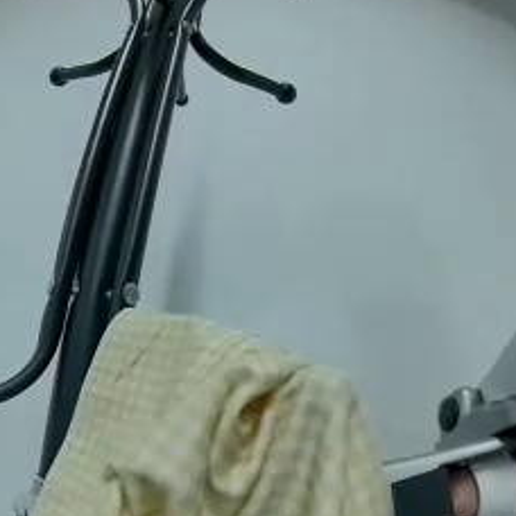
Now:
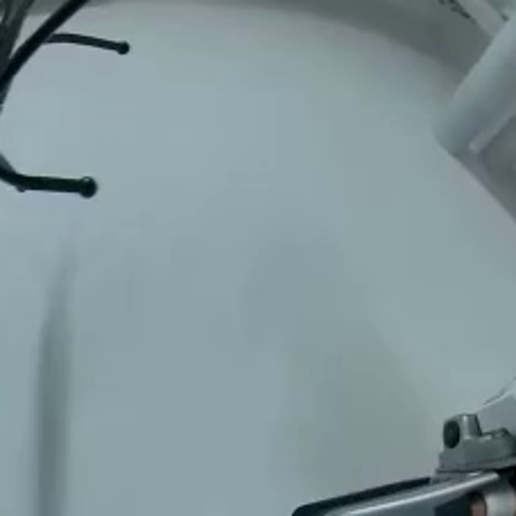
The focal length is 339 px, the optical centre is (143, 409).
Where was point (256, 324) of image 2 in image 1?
[394, 282]
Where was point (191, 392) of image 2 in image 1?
[322, 338]
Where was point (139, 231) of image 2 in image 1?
[281, 170]
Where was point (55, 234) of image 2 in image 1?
[193, 161]
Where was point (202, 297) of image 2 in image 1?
[342, 245]
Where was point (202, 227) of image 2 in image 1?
[346, 176]
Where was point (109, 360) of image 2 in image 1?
[241, 293]
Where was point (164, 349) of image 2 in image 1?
[299, 290]
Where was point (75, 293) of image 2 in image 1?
[212, 221]
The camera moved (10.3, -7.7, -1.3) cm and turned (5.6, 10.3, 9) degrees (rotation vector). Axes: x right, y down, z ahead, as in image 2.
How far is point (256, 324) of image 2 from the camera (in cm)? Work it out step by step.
Same point in image 1: (394, 282)
Lens distortion: too large to triangulate
Estimated depth ≈ 64.1 cm
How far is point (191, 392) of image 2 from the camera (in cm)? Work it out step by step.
Same point in image 1: (322, 338)
Lens distortion: too large to triangulate
Estimated depth ≈ 62.9 cm
